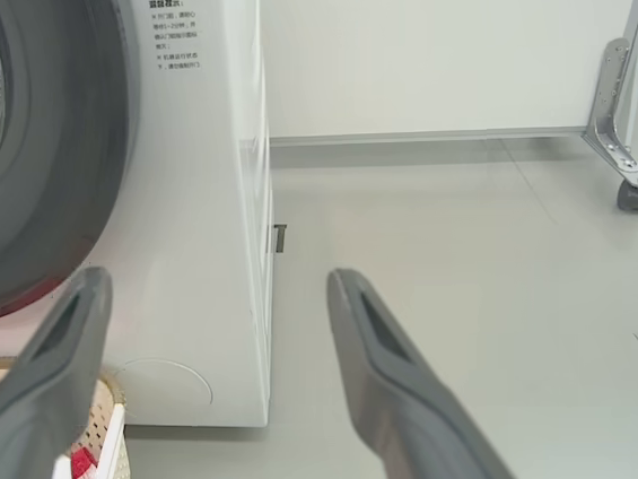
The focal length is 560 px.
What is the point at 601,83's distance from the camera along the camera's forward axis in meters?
0.966

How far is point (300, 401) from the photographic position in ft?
2.009

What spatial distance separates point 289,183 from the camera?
1.006 metres

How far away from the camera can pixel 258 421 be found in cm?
54.4

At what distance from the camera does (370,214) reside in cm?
92.6

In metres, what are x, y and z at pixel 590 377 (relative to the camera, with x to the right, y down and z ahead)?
(0.281, 0.148, 0.662)

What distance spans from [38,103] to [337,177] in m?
0.741

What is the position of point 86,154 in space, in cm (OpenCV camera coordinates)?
(-14.1, -5.2, 31.8)

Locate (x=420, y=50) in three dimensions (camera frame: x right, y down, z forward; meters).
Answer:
(0.153, -0.295, 0.917)

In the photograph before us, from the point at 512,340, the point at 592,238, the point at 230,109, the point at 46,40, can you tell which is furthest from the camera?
the point at 592,238

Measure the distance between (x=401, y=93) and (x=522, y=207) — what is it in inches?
10.25

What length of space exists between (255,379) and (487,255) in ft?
1.478

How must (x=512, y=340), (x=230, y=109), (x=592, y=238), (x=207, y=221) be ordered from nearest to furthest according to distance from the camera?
1. (x=230, y=109)
2. (x=207, y=221)
3. (x=512, y=340)
4. (x=592, y=238)

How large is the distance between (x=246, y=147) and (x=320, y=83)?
56.8 centimetres

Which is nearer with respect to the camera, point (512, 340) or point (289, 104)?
point (512, 340)

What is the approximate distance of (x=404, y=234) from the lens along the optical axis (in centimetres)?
87.9

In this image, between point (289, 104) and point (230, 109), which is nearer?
point (230, 109)

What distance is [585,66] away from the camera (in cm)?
94.9

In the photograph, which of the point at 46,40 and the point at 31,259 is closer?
the point at 46,40

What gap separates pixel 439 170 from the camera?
104.4 centimetres

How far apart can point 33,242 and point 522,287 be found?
628mm

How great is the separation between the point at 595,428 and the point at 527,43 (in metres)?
0.576

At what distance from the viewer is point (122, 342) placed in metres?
0.469
